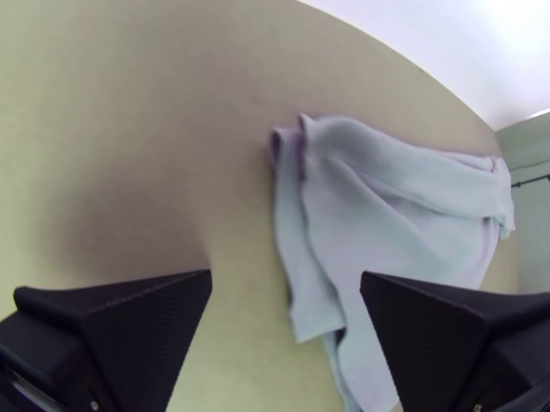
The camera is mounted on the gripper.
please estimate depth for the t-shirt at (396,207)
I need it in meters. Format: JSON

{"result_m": 0.179}

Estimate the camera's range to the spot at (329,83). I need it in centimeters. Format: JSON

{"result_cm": 19.0}

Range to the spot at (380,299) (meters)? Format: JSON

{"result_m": 0.087}

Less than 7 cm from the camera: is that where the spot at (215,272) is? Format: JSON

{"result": false}

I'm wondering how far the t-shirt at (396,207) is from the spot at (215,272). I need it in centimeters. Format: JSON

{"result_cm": 13.4}

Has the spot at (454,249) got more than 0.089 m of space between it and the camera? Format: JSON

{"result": true}

